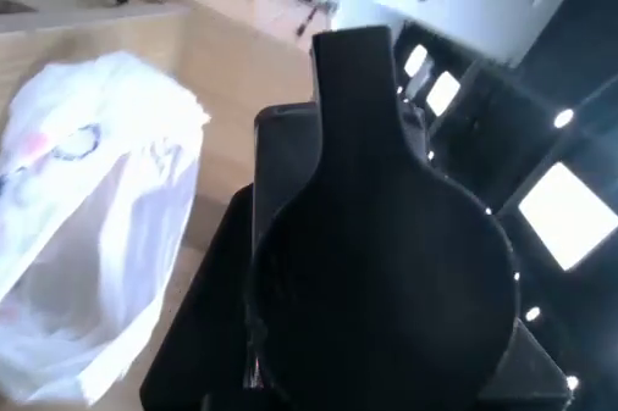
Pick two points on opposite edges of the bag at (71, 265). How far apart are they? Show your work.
Physical span ≈ 32.3 cm
Edges: (37, 400), (127, 53)
Apparent span = √((127 - 37)² + (400 - 53)²) = 358 px
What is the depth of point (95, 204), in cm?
46.8
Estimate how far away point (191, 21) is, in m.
0.677
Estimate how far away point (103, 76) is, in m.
0.338
